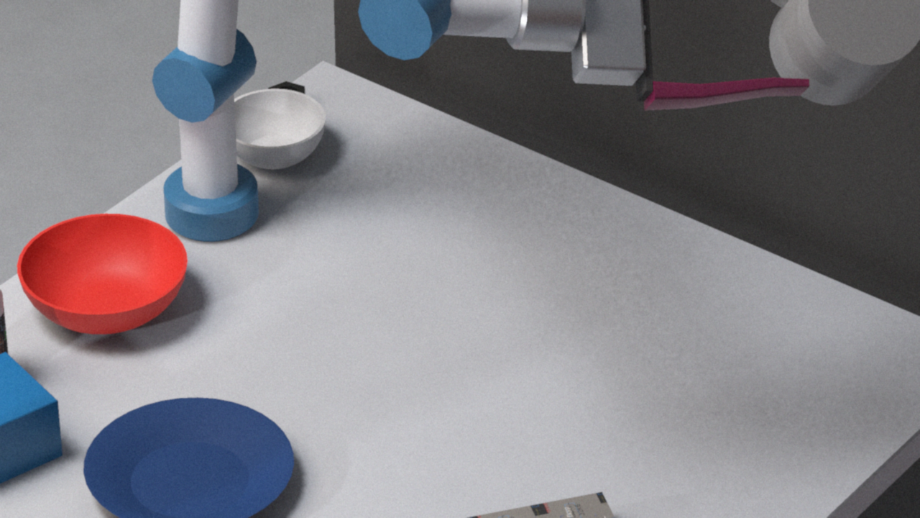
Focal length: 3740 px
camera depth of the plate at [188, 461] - 2.88 m.
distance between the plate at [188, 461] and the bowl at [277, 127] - 0.45 m.
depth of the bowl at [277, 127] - 3.24 m.
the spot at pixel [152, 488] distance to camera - 2.85 m.
